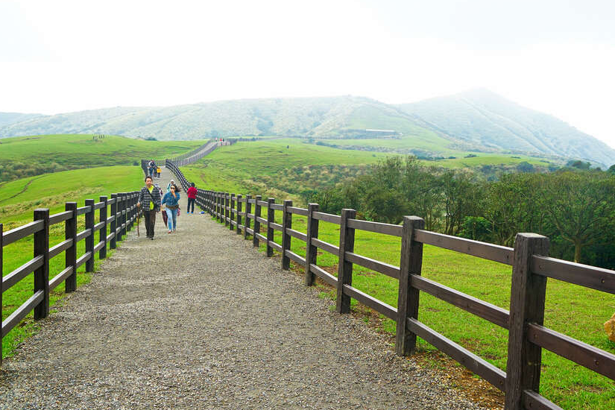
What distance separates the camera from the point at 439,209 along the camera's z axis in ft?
191

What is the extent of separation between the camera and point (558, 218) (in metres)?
37.6

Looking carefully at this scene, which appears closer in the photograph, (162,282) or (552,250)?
(162,282)

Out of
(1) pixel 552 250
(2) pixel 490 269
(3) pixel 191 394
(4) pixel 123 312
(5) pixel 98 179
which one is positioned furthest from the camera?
(5) pixel 98 179

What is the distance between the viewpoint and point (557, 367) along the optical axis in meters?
5.85

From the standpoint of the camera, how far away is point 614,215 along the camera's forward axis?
3539cm

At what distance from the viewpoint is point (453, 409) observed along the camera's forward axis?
4.31 metres

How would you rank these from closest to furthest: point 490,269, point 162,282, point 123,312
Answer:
point 123,312, point 162,282, point 490,269

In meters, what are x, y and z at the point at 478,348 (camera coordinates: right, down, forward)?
(2.28, 1.91, 6.47)

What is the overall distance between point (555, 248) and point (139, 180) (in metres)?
38.7

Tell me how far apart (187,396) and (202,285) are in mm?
5360

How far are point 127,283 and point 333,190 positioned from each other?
48654 millimetres

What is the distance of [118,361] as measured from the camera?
5545mm

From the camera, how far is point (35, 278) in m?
7.00

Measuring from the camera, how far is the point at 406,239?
547 centimetres

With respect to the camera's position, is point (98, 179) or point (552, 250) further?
point (98, 179)

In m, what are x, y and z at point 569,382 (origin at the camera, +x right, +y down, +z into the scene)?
(2.87, 1.94, 5.32)

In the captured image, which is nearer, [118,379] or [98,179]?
[118,379]

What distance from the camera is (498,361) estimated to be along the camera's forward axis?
593 centimetres

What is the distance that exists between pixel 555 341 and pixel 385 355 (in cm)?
269

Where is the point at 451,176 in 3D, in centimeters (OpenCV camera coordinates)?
(1780, -355, 5968)

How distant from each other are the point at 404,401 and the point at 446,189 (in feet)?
181

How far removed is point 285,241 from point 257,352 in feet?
18.0
